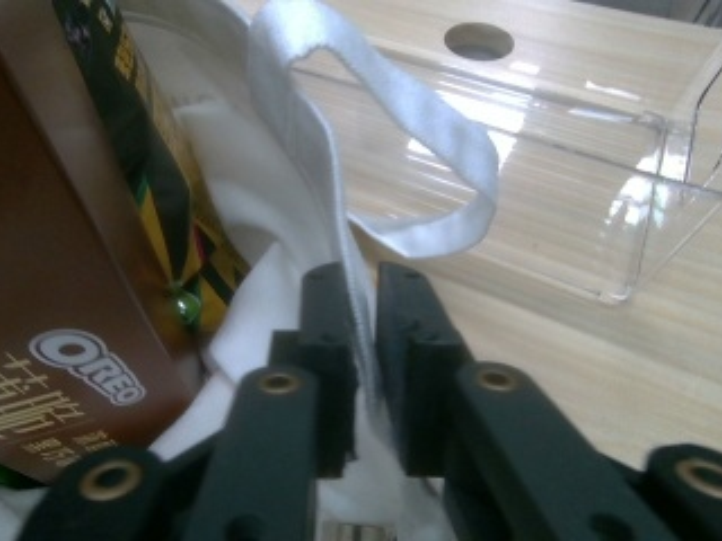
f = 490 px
- distance camera to the spot at pixel (657, 28): 38.1 centimeters
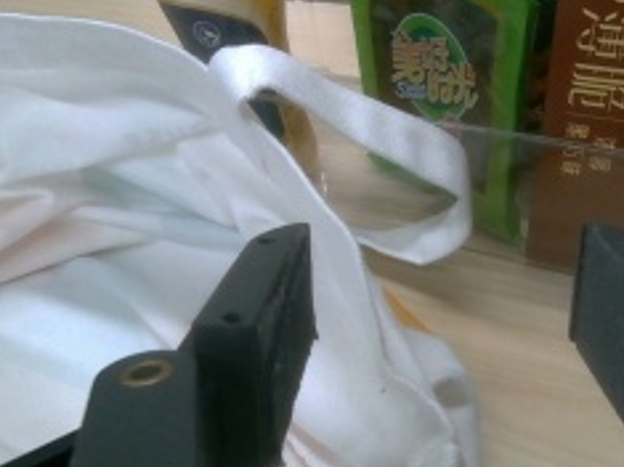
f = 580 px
- distance camera to the spot at pixel (588, 149): 20.9 centimeters
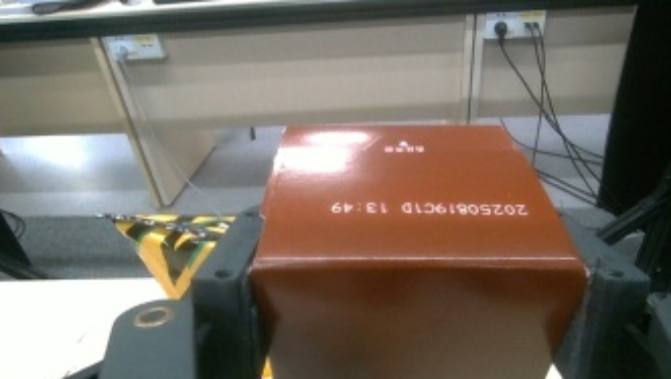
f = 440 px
- distance camera to the spot at pixel (29, 29): 97.9 centimeters
